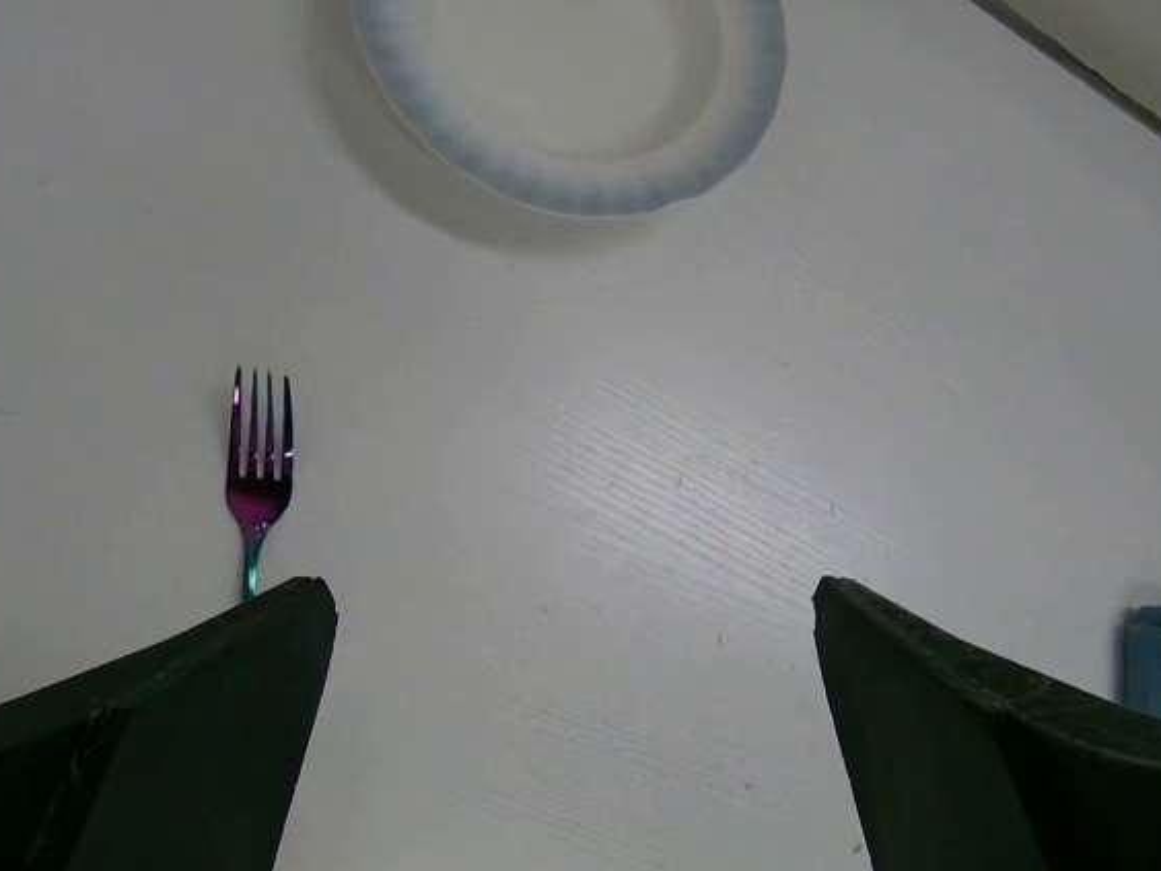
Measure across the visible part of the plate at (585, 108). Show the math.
True size: about 18.7 cm
Opposite edges: (394, 108), (777, 108)
Size in pixels = 777 - 394 = 383 px
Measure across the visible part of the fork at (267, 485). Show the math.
True size: about 2.7 cm
Opposite edges: (226, 483), (292, 487)
Size in pixels = sqrt((292 - 226)^2 + (487 - 483)^2) = 66 px
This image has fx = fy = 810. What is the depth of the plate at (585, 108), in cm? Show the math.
Distance from the camera = focal length * true size / size in pixels = 810 * 18.7 / 383 = 39.5 cm
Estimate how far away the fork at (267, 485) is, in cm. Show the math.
Distance from the camera = focal length * true size / size in pixels = 810 * 2.7 / 66 = 33.1 cm
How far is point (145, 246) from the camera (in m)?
0.340
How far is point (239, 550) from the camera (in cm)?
34.0
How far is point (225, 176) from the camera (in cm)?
35.2
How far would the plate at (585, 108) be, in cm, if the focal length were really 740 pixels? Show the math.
Distance from the camera = focal length * true size / size in pixels = 740 * 18.7 / 383 = 36.1 cm
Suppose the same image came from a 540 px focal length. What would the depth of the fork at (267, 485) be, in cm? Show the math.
Distance from the camera = focal length * true size / size in pixels = 540 * 2.7 / 66 = 22.1 cm
